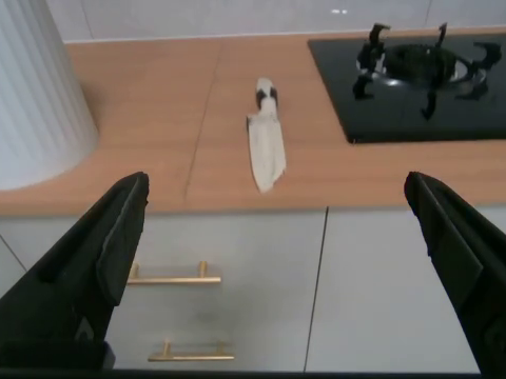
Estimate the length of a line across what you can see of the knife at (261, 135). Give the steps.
True size ≈ 4.1 cm
Edge pixels: (248, 137), (282, 132)
Size in pixels = √((282 - 248)² + (137 - 132)²) = 34 px
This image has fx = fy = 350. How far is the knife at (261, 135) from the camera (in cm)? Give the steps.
Depth = focal length × true size / size in pixels = 350 × 4.1 / 34 = 42.2 cm
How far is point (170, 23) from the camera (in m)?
0.84
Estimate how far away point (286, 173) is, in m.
0.40
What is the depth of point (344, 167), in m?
0.40
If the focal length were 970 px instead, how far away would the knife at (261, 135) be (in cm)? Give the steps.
Depth = focal length × true size / size in pixels = 970 × 4.1 / 34 = 117.0 cm
